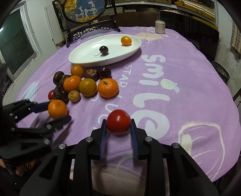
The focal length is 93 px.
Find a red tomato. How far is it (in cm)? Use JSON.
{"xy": [118, 121], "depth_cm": 10.2}
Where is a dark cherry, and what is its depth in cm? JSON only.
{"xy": [103, 50], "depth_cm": 26.2}
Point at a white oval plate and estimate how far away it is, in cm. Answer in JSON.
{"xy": [84, 58], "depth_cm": 29.2}
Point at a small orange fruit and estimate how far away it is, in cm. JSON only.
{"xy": [126, 40], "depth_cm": 28.5}
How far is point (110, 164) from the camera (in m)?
0.100
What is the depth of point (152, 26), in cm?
88.9
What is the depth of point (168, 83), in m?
0.174
